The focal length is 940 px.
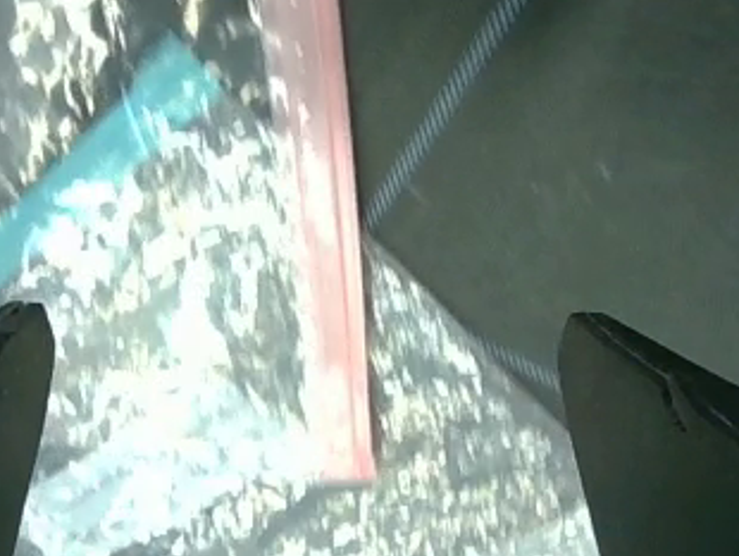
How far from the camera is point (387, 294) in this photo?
0.714 ft

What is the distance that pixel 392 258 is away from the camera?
8.32 inches

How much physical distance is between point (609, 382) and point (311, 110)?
9.1 centimetres

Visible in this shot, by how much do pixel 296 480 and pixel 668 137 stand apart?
0.138 m

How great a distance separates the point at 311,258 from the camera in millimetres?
214

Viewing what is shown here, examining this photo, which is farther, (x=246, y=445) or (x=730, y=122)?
(x=246, y=445)

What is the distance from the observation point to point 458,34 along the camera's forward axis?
177 mm

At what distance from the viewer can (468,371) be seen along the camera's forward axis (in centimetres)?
22.8

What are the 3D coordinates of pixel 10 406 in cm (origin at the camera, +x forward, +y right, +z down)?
(12.9, -5.0, 1.8)

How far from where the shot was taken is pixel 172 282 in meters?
0.225

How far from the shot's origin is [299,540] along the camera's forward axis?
277 mm

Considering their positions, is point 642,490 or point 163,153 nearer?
point 642,490

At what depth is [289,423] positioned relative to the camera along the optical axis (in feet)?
0.813

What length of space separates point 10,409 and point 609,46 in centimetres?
12.2

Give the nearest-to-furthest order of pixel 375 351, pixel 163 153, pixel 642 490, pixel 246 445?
1. pixel 642 490
2. pixel 163 153
3. pixel 375 351
4. pixel 246 445

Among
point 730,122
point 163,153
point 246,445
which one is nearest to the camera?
point 730,122

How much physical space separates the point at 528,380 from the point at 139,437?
10.9cm

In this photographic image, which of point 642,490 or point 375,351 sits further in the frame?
point 375,351

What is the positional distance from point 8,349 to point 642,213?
0.127 m

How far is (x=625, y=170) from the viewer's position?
19.0 centimetres

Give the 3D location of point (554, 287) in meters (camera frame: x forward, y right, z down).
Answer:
(0.209, 0.041, 0.002)

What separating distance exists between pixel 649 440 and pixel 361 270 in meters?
0.108

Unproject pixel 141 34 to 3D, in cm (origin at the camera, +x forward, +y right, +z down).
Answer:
(18.7, -4.7, -5.0)
